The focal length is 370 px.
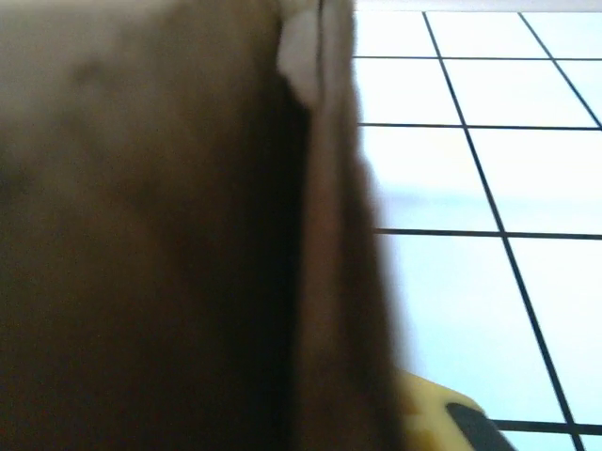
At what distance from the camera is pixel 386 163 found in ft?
0.82

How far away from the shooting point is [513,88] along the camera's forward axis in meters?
0.30

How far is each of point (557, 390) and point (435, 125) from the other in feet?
0.62

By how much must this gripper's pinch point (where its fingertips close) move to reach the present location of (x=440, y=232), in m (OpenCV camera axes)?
(0.079, -0.033, 0.123)

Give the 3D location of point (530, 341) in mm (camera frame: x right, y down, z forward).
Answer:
(108, 53, 174)

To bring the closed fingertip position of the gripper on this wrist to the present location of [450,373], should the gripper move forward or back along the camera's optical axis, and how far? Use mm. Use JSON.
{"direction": "forward", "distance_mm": 73}

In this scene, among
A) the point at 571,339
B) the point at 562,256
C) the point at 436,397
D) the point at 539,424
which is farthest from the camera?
the point at 562,256

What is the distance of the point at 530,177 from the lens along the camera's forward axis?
0.789ft

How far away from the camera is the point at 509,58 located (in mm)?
331

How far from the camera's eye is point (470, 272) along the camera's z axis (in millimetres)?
198

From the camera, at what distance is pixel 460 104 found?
29.0 cm

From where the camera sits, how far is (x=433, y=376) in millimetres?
165

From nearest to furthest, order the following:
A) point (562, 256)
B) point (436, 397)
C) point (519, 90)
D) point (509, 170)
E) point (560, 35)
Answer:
point (436, 397)
point (562, 256)
point (509, 170)
point (519, 90)
point (560, 35)

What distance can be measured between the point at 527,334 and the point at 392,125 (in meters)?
0.17

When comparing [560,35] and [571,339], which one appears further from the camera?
[560,35]

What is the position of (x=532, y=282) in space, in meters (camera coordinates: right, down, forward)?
(0.122, 0.028, 0.193)

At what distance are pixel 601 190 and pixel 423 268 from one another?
0.14m

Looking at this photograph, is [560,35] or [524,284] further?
[560,35]

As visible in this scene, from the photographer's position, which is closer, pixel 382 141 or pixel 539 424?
pixel 539 424

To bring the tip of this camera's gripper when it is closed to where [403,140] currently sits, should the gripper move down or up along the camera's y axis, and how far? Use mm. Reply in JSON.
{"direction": "up", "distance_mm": 98}

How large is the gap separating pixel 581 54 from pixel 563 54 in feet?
0.05

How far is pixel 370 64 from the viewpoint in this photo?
329 millimetres

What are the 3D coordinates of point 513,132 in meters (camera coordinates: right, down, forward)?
(0.155, -0.070, 0.268)

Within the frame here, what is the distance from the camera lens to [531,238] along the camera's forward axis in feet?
0.69

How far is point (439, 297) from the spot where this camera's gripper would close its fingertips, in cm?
11.8

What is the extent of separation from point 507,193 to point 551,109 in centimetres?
10.8

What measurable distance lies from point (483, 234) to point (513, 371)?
7.8cm
